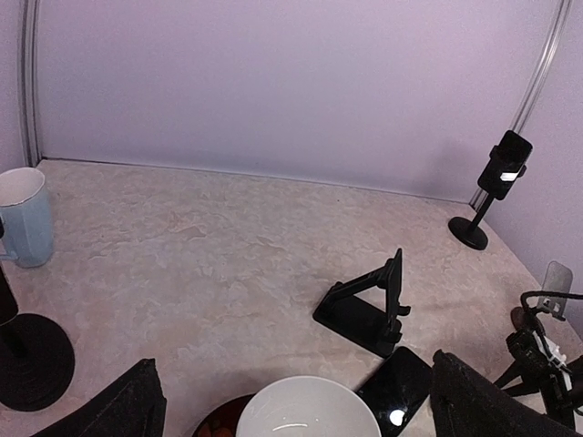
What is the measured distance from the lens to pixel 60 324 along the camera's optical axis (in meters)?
0.280

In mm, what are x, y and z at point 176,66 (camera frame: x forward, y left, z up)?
(510, 210, 276)

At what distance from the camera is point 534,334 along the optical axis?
24.4 centimetres

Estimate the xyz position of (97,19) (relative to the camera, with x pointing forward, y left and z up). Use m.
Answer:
(0.415, 0.341, 0.350)

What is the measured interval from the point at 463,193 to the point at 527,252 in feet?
0.879

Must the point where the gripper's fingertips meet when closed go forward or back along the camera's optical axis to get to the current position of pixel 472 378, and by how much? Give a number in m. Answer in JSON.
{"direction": "back", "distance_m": 0.022}

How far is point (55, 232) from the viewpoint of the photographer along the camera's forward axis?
0.379 metres

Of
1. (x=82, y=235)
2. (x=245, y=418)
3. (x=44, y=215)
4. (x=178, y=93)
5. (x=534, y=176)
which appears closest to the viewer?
(x=245, y=418)

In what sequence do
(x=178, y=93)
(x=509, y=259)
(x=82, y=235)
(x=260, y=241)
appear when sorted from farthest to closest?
(x=509, y=259) > (x=178, y=93) > (x=260, y=241) > (x=82, y=235)

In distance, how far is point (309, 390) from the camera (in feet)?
0.819

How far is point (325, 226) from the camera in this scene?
57.6 cm

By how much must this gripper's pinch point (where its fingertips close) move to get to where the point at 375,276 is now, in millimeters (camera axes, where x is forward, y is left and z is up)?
(264, -94, -15)

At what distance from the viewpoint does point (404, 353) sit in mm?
370

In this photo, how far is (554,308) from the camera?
1.401 feet

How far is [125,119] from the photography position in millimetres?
544

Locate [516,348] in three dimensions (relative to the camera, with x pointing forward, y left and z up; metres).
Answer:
(0.246, -0.221, -0.128)

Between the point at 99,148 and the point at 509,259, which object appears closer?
the point at 99,148

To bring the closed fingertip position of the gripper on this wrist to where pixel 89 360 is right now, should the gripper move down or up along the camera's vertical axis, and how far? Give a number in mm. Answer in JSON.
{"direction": "down", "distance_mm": 94}

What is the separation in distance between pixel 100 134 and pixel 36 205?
0.319 metres

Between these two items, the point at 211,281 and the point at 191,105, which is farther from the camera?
the point at 191,105

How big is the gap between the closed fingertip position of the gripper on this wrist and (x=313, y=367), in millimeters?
272

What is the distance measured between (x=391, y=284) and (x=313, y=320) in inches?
4.50

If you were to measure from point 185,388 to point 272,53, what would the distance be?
1.792 feet

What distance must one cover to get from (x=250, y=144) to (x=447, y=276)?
466 millimetres

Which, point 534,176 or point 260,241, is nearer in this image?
point 260,241

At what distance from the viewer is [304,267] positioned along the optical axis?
474 mm

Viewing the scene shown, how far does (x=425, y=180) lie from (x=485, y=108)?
10.31 inches
